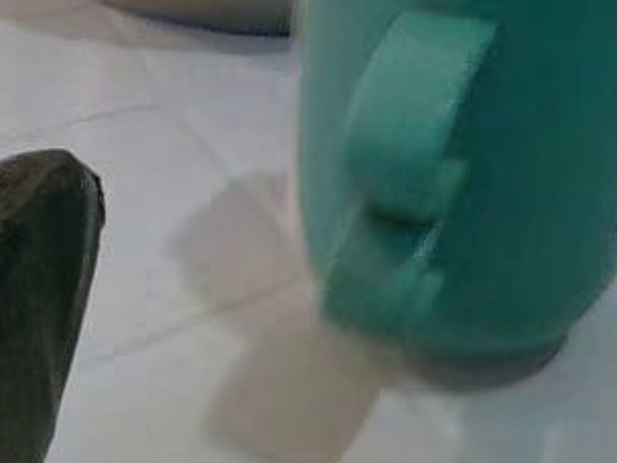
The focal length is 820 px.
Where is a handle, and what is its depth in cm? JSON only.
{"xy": [408, 171], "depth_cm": 12.5}
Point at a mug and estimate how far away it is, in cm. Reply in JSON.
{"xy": [500, 29], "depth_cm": 13.3}
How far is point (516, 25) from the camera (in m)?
0.132
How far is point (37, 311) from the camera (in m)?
0.079
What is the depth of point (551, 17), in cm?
13.2
